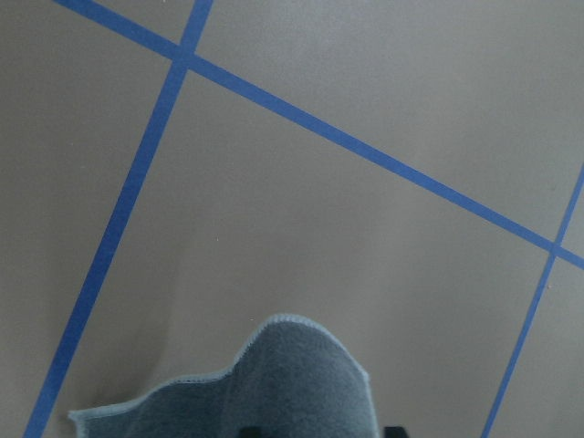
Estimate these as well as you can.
depth from camera for the point at (392,196)
I need it in mm. Leave out the unit. 337
What is the depth value of the grey cloth at (275,384) in mm? Leave out the unit. 187
the point at (358,90) further from lens than the point at (489,138)
True or false? false
